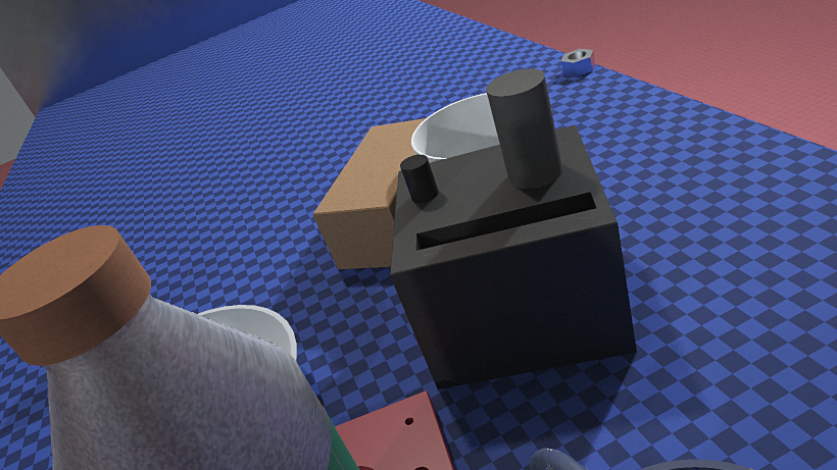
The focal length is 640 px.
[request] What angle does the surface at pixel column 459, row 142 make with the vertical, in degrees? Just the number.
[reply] 3
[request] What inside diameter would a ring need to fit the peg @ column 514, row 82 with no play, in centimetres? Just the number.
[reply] 2.6
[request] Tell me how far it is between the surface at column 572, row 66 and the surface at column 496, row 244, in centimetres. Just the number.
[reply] 34.1
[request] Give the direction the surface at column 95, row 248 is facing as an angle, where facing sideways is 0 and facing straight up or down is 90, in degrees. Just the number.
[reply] 90
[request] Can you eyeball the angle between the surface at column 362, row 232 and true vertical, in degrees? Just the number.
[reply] 0
